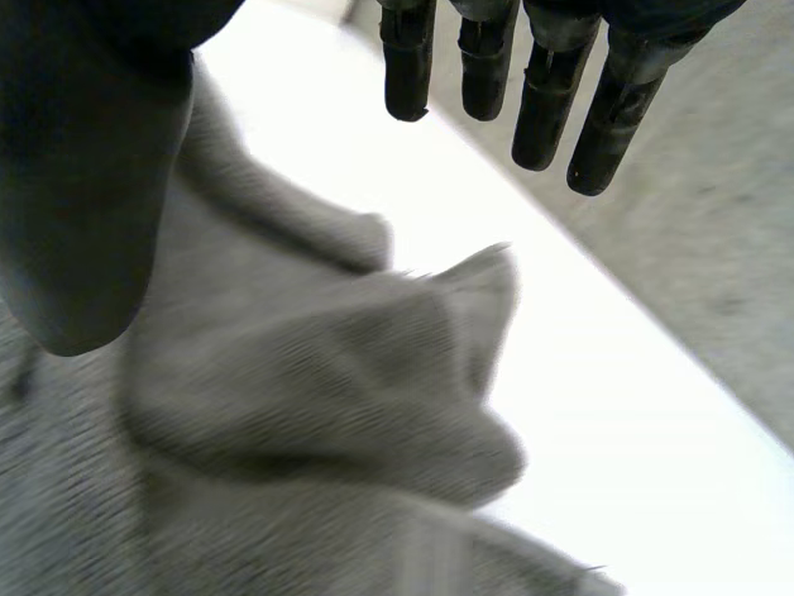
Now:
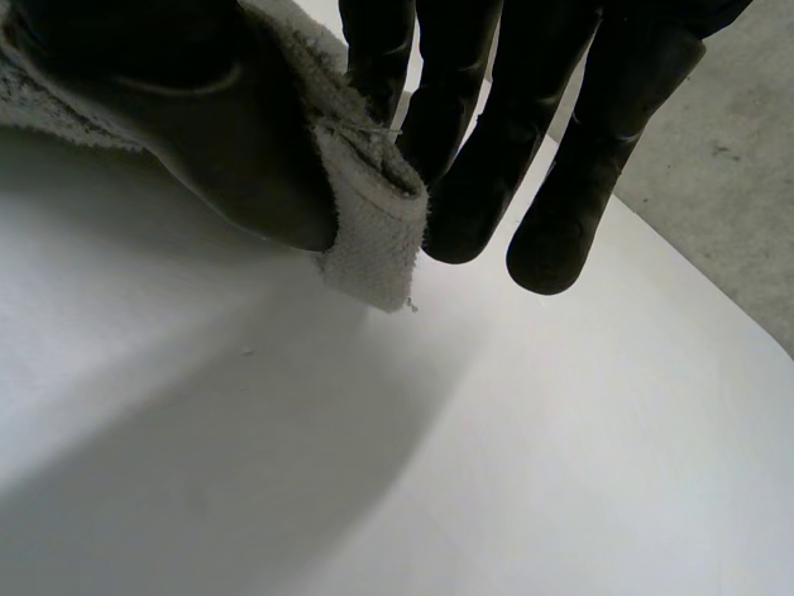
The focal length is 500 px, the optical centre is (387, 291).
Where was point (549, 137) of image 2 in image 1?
[710, 375]
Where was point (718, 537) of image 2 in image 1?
out of view
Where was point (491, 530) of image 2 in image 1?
out of view
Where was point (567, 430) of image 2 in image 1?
out of view
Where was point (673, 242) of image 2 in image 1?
out of view
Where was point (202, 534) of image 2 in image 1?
out of view
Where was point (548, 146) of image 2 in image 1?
[710, 389]
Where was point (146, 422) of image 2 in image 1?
out of view
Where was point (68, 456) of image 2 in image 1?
out of view
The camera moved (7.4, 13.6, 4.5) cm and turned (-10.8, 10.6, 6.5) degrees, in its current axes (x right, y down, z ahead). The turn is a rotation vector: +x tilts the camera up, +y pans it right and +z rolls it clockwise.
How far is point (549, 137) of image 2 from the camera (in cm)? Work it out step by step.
Match in image 1: (710, 375)
Lens distortion: small
Corrected for the turn = (710, 375) rotated by (10.8, -10.6, -6.5) degrees = (591, 248)
Parallax in y = 248 − 137 = 111 px
Pixels from centre = 248 − 291 = -43 px
Depth = (focal length × move down − pixels from centre × move ahead) ÷ parallax = (500 × 13.6 − (-43) × 4.5) ÷ 111 = (6800 − (-193.5)) ÷ 111 = 6993.5 ÷ 111 = 63.0 cm
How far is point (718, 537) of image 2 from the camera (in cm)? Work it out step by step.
Match in image 1: out of view, so can't triangulate
Estimated depth ≈ 26.0 cm
